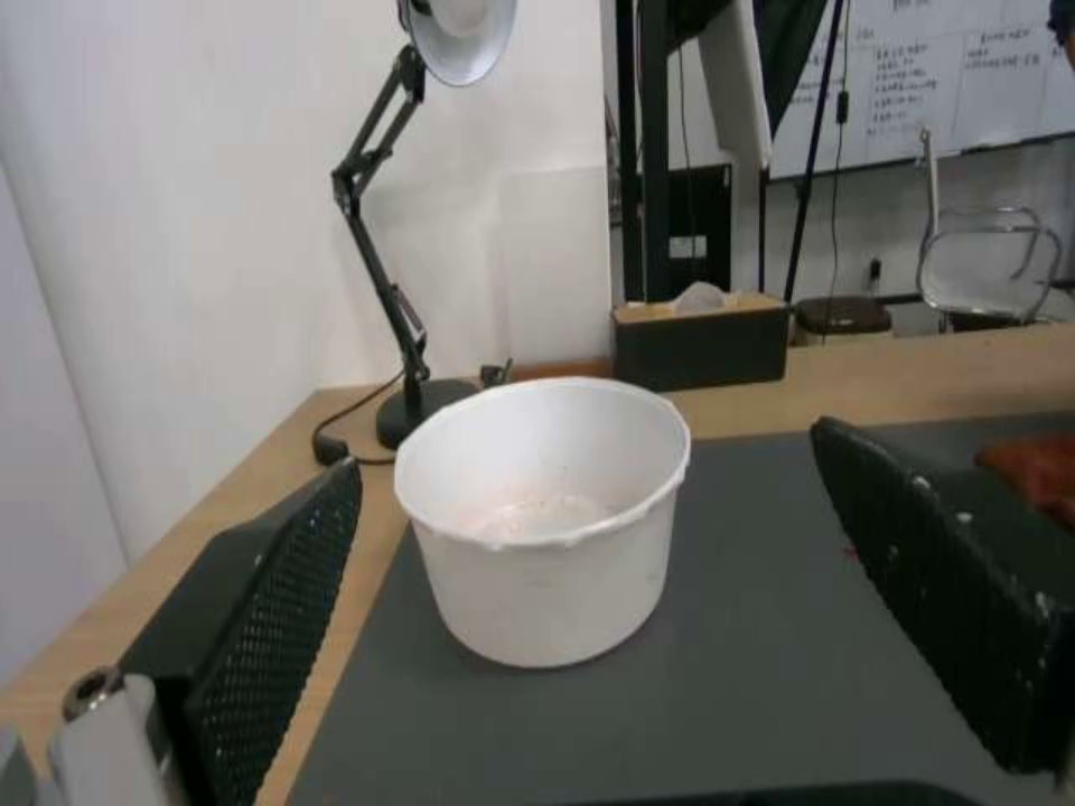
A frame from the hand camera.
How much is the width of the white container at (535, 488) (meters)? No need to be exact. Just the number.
0.19
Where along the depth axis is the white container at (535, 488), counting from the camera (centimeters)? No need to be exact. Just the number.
55
